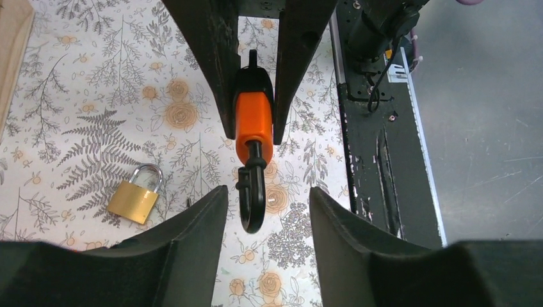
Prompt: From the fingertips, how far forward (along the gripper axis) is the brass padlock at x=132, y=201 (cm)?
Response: roughly 9 cm

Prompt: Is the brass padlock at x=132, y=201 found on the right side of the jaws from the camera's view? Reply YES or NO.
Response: NO

